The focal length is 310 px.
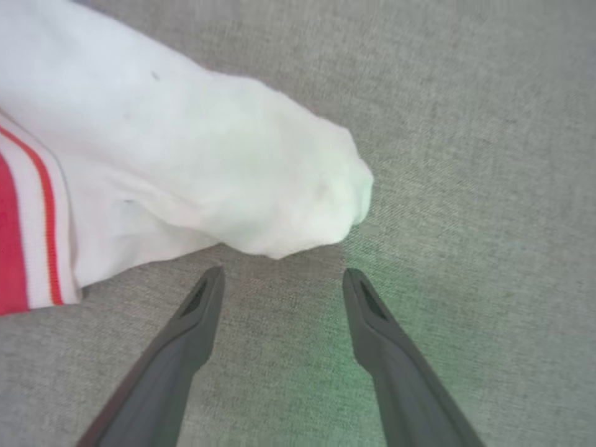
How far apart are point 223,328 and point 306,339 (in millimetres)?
30

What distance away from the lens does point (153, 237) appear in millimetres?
92

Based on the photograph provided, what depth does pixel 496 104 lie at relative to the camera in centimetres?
13.3

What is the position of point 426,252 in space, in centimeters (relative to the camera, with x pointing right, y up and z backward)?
(4.9, -1.1, -12.2)

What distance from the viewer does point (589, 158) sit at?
0.140 meters

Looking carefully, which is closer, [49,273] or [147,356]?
[147,356]

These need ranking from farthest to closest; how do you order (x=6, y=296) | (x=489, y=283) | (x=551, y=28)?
(x=551, y=28)
(x=489, y=283)
(x=6, y=296)

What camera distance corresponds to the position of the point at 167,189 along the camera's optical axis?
0.082m

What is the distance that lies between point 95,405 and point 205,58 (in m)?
0.129

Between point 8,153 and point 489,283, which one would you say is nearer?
point 8,153

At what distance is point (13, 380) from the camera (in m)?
0.097

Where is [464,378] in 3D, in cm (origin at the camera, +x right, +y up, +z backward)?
(6.3, -5.9, -12.0)

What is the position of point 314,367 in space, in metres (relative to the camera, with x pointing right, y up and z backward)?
(0.006, -0.053, -0.113)

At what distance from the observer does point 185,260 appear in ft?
0.350

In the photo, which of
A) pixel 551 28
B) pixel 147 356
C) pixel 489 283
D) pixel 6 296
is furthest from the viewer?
pixel 551 28

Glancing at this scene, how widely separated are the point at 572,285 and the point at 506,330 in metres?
0.036

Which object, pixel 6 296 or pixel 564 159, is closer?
pixel 6 296

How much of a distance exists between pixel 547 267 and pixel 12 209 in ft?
0.653

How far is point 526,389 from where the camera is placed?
0.408 ft

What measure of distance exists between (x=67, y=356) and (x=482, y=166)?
6.71 inches

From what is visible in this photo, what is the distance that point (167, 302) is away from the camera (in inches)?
4.15

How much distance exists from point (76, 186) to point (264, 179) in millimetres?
60

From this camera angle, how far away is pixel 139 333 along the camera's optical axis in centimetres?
10.4
